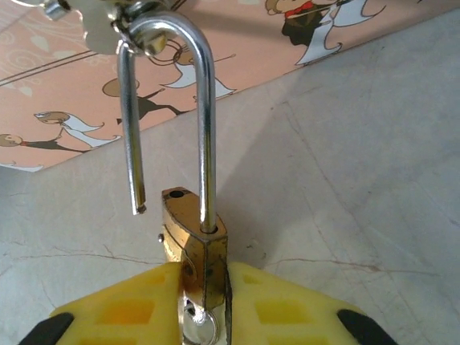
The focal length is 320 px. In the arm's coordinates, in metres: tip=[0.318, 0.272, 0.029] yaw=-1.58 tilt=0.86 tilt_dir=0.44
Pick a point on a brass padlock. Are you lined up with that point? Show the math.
Brass padlock: at (193, 249)
Going straight down, the gripper lands at: (204, 278)
Gap right in the picture ≈ 0.002 m
Gap up in the picture ≈ 0.008 m
Picture right, in the arm's axes = (cos(yaw), sin(yaw)) = (cos(-1.58), sin(-1.58)) = (-0.009, -1.000)
Picture up, in the arm's axes = (-sin(yaw), cos(yaw)) = (1.000, -0.009)
Move = gap right × picture right + gap up × picture up = 0.002 × (-0.009, -1.000) + 0.008 × (1.000, -0.009) = (0.008, -0.002) m
Target = tip + move = (0.318, 0.272) + (0.008, -0.002) = (0.326, 0.270) m
Distance to move = √(0.008² + (-0.002)²) = 0.008 m
Lined up (within 0.02 m)? 0.008 < 0.02, so yes
